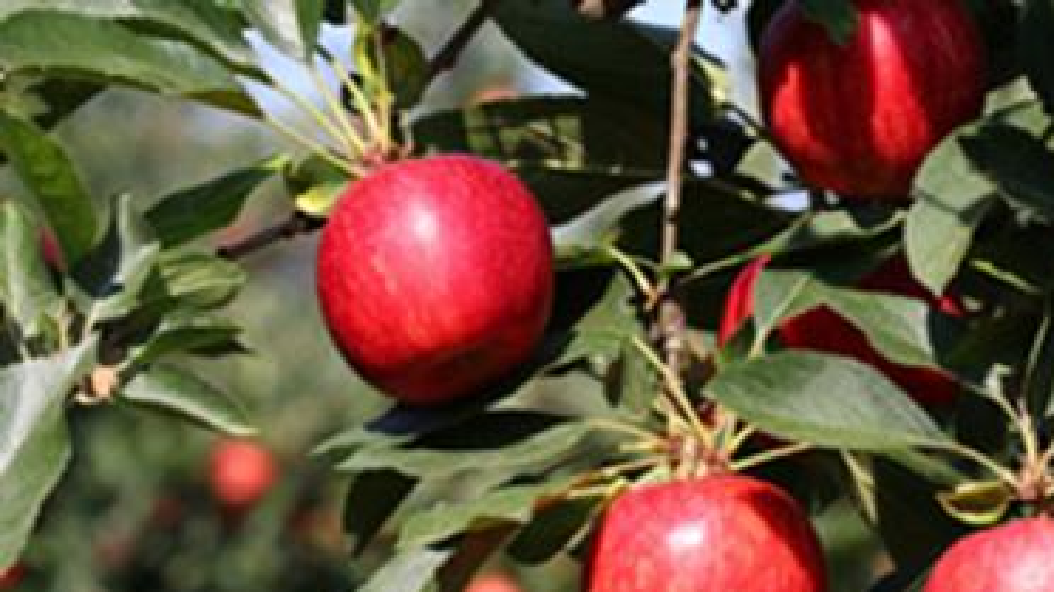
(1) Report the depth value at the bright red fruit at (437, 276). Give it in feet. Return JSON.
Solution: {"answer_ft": 4}
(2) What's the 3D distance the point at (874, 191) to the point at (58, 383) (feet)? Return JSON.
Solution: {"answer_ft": 1}
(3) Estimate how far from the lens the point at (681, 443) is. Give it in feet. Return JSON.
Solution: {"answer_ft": 4}
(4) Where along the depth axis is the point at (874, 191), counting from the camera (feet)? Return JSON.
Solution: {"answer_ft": 4}
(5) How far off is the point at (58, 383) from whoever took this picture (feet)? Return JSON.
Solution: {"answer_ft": 4}
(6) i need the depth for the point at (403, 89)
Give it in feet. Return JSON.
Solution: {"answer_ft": 4}
